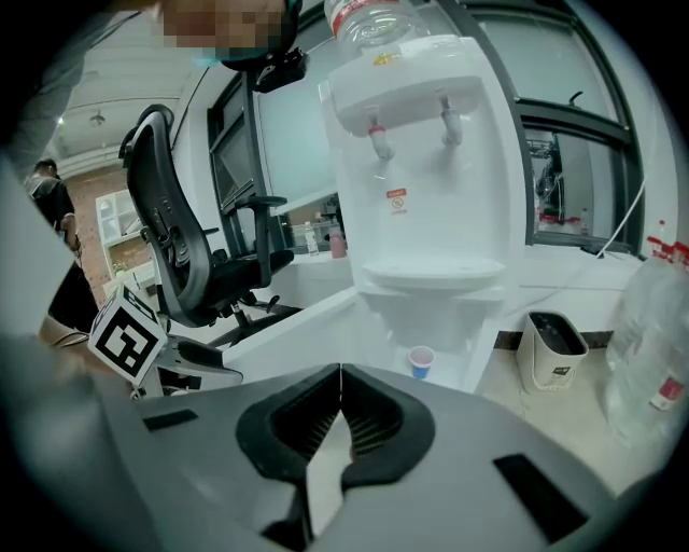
Q: depth from camera for the cup seen at (x=420, y=361)
Measure in m.
A: 0.422
Q: camera to the dispenser seen at (x=420, y=163) distance pls
Measure in m.
A: 0.214
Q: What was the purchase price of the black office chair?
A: The photo cannot show that.
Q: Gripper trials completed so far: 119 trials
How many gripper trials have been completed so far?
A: A total of 119 trials have been completed so far.
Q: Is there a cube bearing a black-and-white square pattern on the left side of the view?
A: Yes, there is.
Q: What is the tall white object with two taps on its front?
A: It is a water dispenser.
Q: I need to know: is the surface at (x=467, y=352) nearer the camera than the surface at (x=282, y=251) is? True or false?
A: True.
Q: For this image, determine the depth of the surface at (x=219, y=257). Measure in m.
A: 1.564
